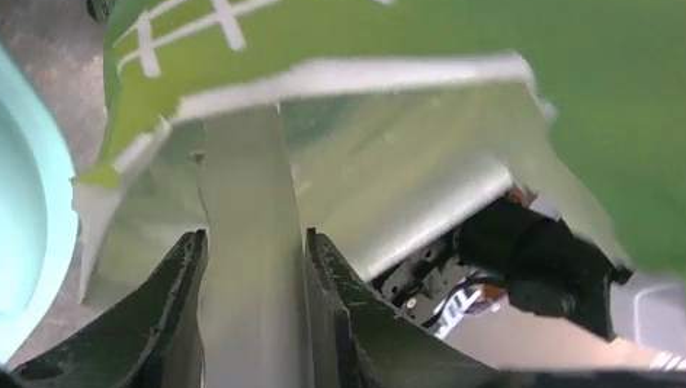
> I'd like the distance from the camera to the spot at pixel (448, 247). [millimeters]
It's roughly 529 millimeters from the lens.
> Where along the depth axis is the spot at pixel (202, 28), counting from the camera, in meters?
Looks like 0.132 meters.
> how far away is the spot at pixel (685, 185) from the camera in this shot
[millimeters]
Estimated at 131 millimeters.
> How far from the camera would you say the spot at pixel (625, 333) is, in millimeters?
It's 415 millimeters away.
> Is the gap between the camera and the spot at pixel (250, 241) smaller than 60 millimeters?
No
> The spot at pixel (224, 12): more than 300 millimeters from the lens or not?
No
